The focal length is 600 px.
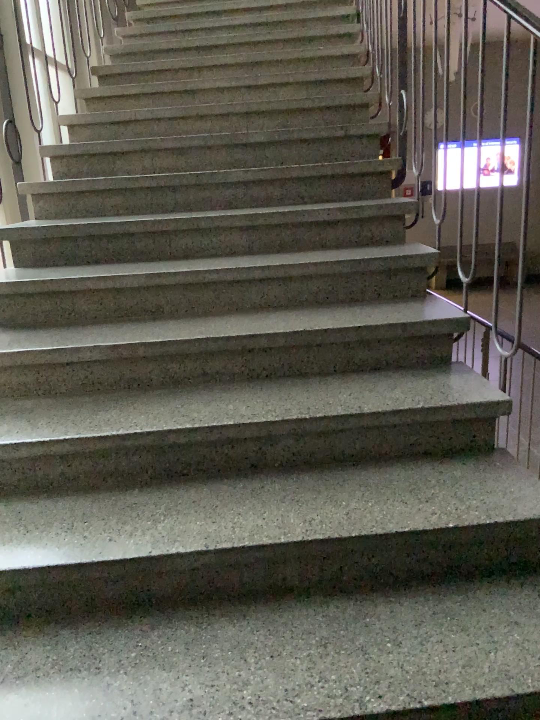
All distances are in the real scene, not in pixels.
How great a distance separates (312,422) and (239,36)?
127 inches

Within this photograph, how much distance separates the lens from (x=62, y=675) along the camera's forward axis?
1.17 m

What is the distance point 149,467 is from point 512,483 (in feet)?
3.01

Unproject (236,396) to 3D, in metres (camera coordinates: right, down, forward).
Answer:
(-0.09, 0.13, 1.71)

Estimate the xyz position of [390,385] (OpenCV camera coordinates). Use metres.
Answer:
(0.35, 0.10, 1.72)

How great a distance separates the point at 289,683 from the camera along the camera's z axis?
111 centimetres

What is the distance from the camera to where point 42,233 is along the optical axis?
2.29 meters

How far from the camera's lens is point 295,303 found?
81.3 inches

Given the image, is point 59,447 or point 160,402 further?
point 160,402

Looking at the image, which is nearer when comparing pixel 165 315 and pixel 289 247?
pixel 165 315

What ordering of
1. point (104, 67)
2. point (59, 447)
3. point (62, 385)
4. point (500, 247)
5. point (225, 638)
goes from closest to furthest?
point (225, 638) < point (59, 447) < point (500, 247) < point (62, 385) < point (104, 67)

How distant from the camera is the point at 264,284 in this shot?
2072 mm

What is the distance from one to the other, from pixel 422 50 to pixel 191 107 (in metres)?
1.40

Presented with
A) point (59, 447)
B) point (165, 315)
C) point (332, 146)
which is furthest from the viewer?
point (332, 146)

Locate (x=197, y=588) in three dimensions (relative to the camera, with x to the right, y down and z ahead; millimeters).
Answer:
(-161, 528, 1335)

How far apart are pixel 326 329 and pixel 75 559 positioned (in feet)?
3.12

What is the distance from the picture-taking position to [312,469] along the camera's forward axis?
159 cm

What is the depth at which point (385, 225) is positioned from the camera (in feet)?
7.66

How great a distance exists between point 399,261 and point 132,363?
38.6 inches

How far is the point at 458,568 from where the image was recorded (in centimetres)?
137

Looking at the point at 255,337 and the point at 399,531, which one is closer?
the point at 399,531

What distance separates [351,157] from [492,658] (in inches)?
82.8

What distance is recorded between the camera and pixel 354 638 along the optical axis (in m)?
1.21
